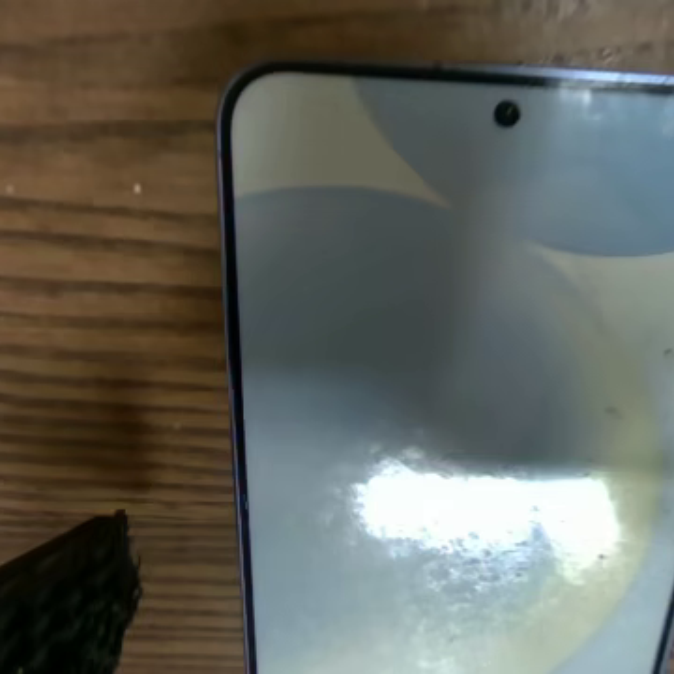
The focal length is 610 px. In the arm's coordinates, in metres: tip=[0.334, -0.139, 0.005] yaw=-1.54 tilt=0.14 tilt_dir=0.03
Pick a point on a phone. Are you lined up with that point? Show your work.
Phone: at (500, 221)
Going straight down, the gripper lands at: (419, 506)
Gap right in the picture ≈ 0.012 m
Gap up in the picture ≈ 0.050 m
Picture right, in the arm's axes = (cos(yaw), sin(yaw)) = (cos(-1.54), sin(-1.54)) = (0.031, -1.000)
Picture up, in the arm's axes = (-sin(yaw), cos(yaw)) = (1.000, 0.031)
Move = gap right * picture right + gap up * picture up = 0.012 * (0.031, -1.000) + 0.050 * (1.000, 0.031) = (0.050, -0.010) m
Goal = tip + move = (0.334, -0.139) + (0.050, -0.010) = (0.384, -0.149) m
Length of the move = sqrt(0.050^2 + (-0.010)^2) = 0.051 m
Lined up (within 0.02 m)? 0.051 >= 0.02, so no
